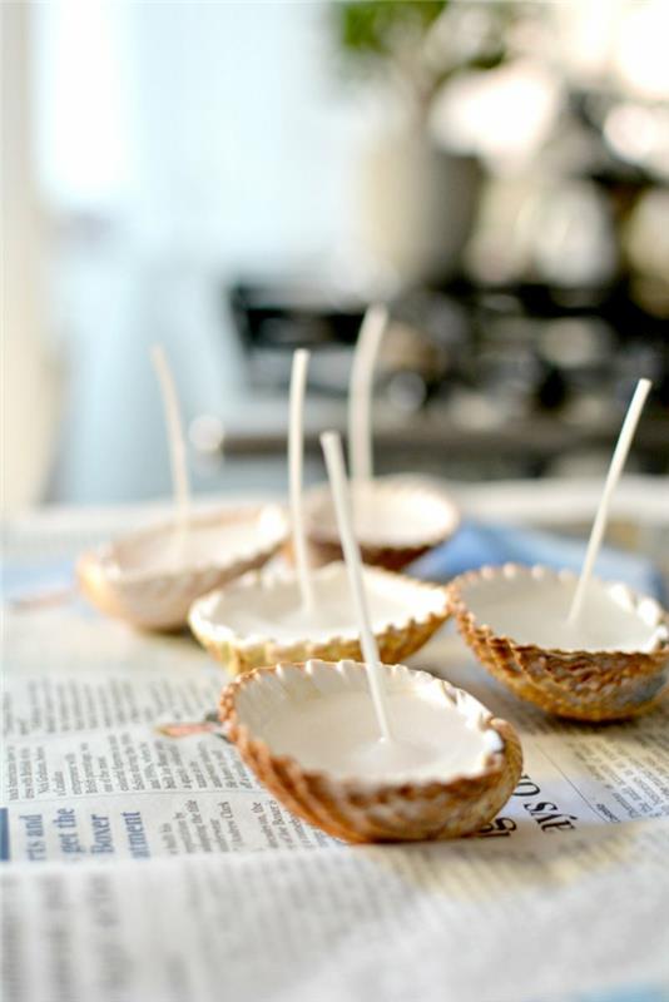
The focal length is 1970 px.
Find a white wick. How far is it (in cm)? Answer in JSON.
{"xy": [356, 576], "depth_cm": 36.9}
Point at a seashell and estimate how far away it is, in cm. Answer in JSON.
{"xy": [361, 793], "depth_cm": 34.8}
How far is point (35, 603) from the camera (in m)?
0.524
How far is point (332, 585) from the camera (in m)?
0.471
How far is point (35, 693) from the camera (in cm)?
45.3
